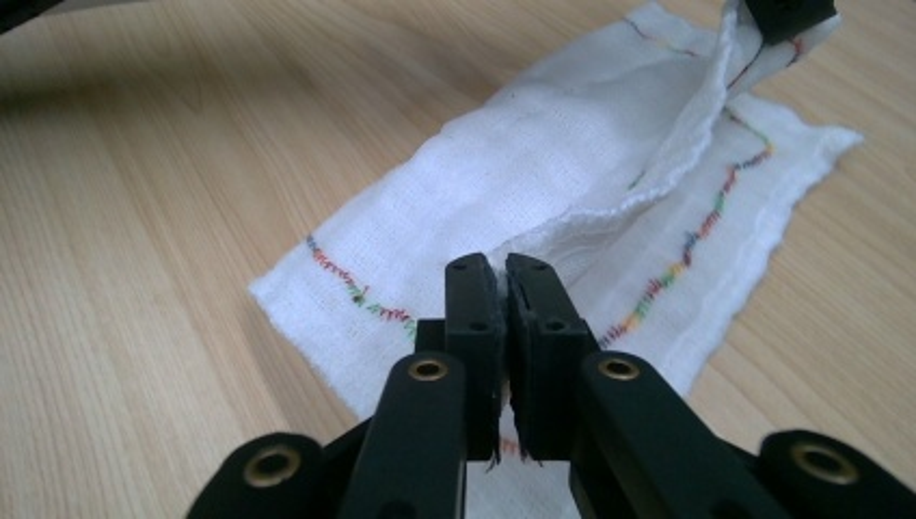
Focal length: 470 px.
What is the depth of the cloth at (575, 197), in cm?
22.0
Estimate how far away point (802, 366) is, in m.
0.182
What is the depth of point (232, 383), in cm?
15.9
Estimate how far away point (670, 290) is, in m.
0.194
